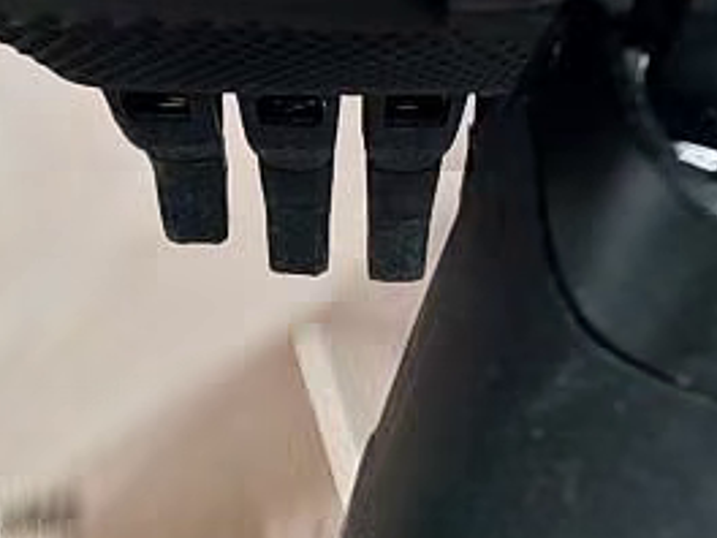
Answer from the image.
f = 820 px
The camera is separated from the spot at (378, 58) by 8.0 centimetres.
The 3D distance between the spot at (378, 58) and the spot at (463, 77) comes to 0.9 centimetres.
Along the camera's viewing axis, the spot at (463, 77) is 8.2 centimetres out.
The straight-line distance between the spot at (677, 392) and the spot at (313, 20) is 4.3 centimetres.
Of the spot at (316, 229) and the spot at (313, 20), the more distant from the viewpoint is the spot at (316, 229).
The estimated depth of the spot at (677, 392) from the camera is 6.8 centimetres.
